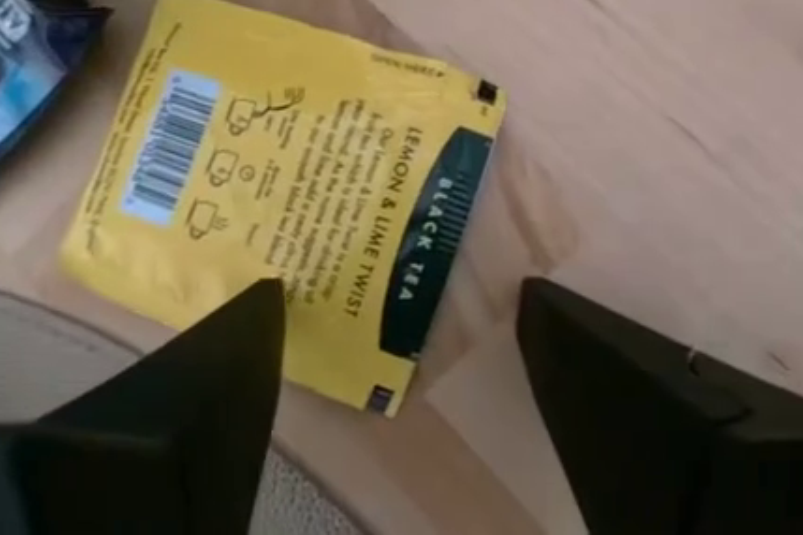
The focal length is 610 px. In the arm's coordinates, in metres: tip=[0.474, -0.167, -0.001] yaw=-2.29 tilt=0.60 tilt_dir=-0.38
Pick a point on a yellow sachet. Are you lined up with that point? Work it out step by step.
Yellow sachet: pixel (294, 187)
Spot straight below the gripper: (407, 309)
Gap right in the picture ≈ -0.019 m
Gap up in the picture ≈ 0.022 m
Picture right, in the arm's axes = (cos(yaw), sin(yaw)) = (cos(-2.29), sin(-2.29)) = (-0.659, -0.752)
Picture up, in the arm's axes = (-sin(yaw), cos(yaw)) = (0.752, -0.659)
Move = gap right × picture right + gap up × picture up = -0.019 × (-0.659, -0.752) + 0.022 × (0.752, -0.659) = (0.029, 0.000) m
Target = tip + move = (0.474, -0.167) + (0.029, 0.000) = (0.503, -0.167) m
Distance to move = √(0.029² + 0.000²) = 0.029 m
Lined up (within 0.02 m)? 0.029 ≥ 0.02, so no
